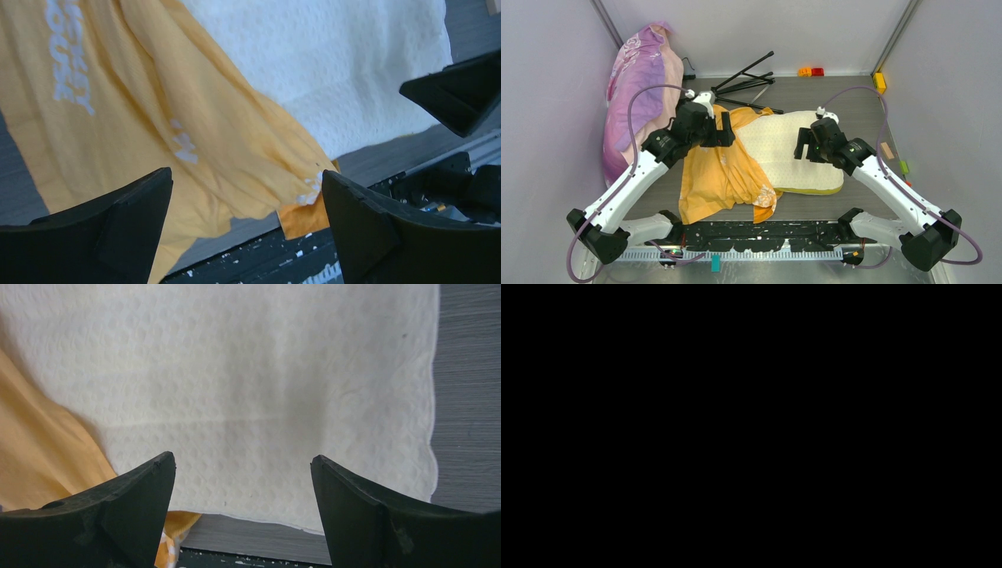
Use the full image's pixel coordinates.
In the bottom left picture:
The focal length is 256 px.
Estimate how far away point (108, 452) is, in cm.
25.3
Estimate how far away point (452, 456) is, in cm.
26.3
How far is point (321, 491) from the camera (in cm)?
13.1
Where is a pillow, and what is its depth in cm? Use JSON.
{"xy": [248, 384], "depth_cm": 21.2}
